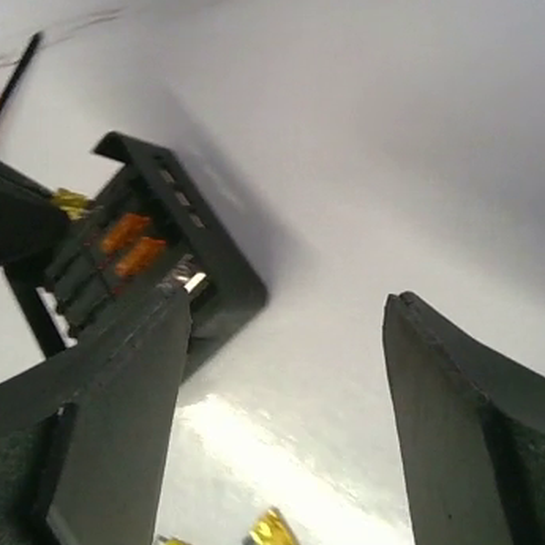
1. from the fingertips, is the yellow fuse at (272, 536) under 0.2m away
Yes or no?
Yes.
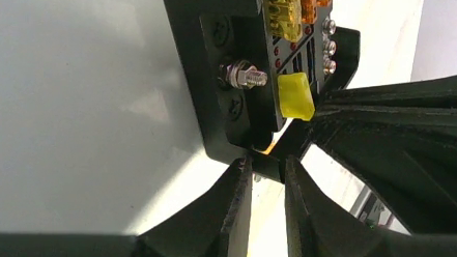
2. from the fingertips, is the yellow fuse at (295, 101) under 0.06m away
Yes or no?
Yes.
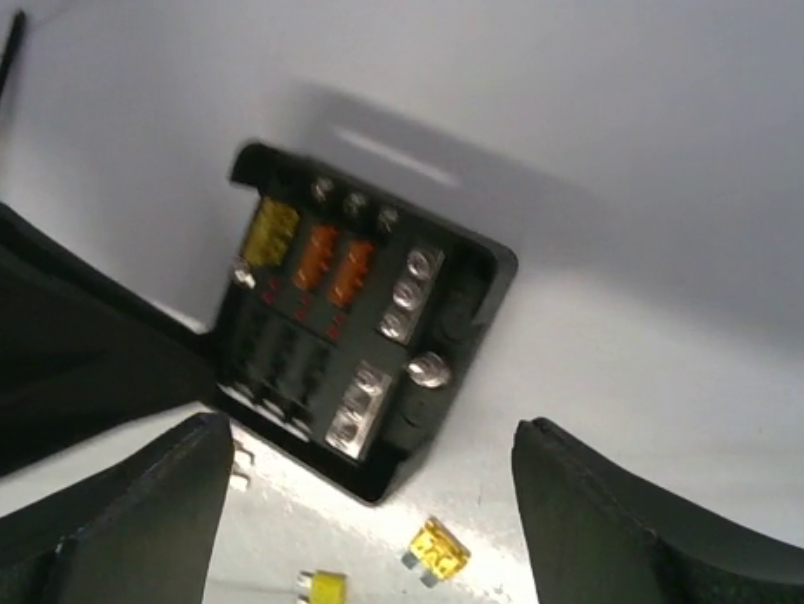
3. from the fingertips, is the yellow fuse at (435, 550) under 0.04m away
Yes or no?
No.
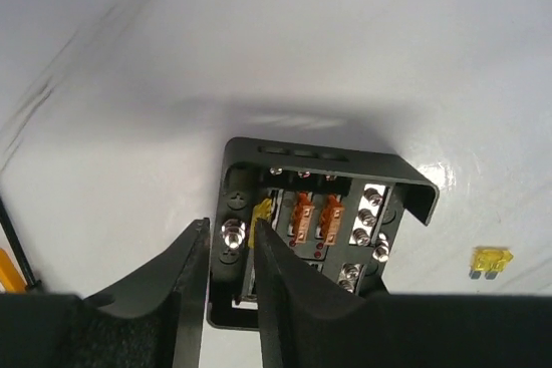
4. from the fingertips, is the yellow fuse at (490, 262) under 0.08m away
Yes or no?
No.
